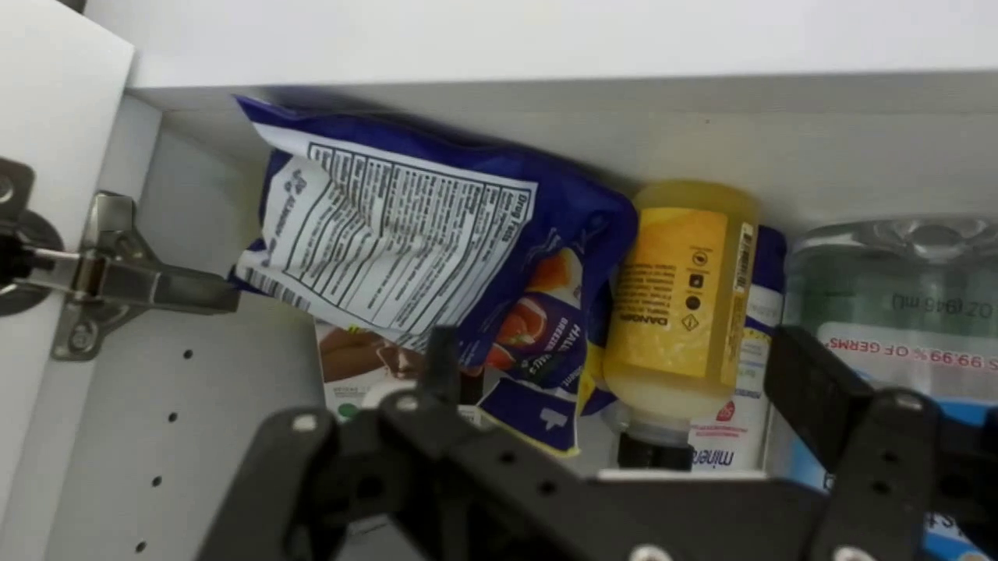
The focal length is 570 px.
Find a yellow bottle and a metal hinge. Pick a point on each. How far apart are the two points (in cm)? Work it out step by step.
Yellow bottle: at (677, 287), depth ≈ 19.6 cm
Metal hinge: at (149, 284), depth ≈ 22.5 cm
Offset across the image ≈ 19.9 cm
Depth offset = 22.5 - 19.6 = 2.9 cm
Straight-line distance = sqrt(offset across the image^2 + depth offset^2) = sqrt(19.9^2 + 2.9^2) = 20.1 cm
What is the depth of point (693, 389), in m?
0.20
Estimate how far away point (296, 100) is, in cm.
19.9
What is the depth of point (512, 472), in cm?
8.8
